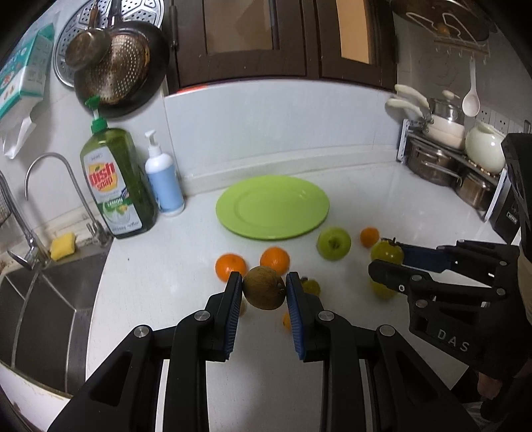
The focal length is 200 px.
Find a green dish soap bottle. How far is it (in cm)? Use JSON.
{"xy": [113, 174], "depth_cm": 28.2}
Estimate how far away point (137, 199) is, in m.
0.336
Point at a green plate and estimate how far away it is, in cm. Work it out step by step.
Pixel: (266, 207)
Edges: (216, 207), (329, 207)
Apparent size = 329 - 216 = 113 px
Physical size ~ 21.6 cm
Depth = focal length * physical size / apparent size = 200 * 21.6 / 113 = 38.2 cm
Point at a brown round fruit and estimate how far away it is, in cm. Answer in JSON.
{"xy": [265, 291], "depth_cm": 11.0}
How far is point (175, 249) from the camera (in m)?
0.333
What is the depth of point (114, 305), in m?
0.238
